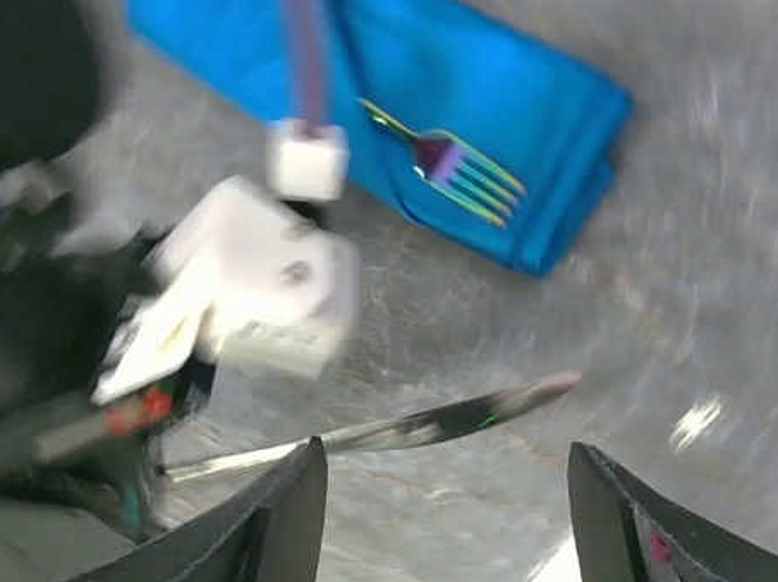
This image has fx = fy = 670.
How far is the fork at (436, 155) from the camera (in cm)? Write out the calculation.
Actual size ≈ 2.4 cm
Edge pixels: (422, 177), (451, 132)
Size in the image = sqrt((451 - 422)^2 + (177 - 132)^2) = 54 px
Distance = focal length * actual size / size in the image = 670 * 2.4 / 54 = 29.8 cm
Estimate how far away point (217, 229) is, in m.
0.181
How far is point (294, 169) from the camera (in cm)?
20.1
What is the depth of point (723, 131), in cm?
27.9
